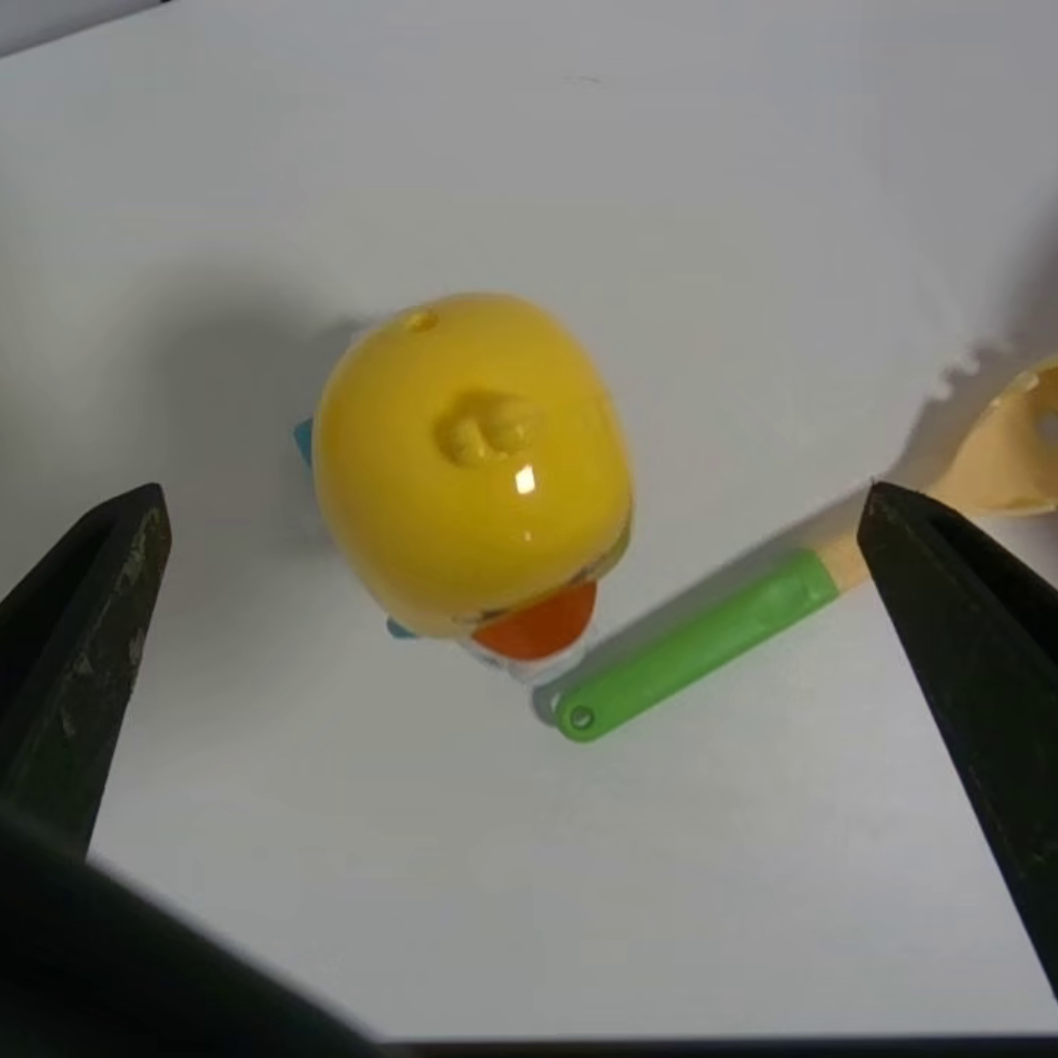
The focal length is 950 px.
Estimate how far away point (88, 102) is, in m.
0.252
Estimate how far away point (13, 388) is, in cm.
25.0
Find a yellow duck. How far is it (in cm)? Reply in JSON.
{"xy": [469, 460], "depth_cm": 12.7}
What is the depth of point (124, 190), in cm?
25.2
